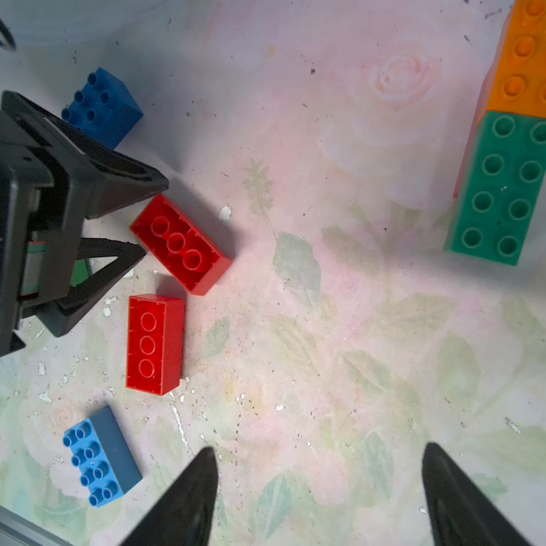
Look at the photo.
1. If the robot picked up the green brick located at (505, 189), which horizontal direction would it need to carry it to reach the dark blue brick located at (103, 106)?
left
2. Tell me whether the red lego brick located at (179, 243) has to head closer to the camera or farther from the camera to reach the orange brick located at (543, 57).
closer
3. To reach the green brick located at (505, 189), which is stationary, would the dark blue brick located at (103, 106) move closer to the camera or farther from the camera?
closer
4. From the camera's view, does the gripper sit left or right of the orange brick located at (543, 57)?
left
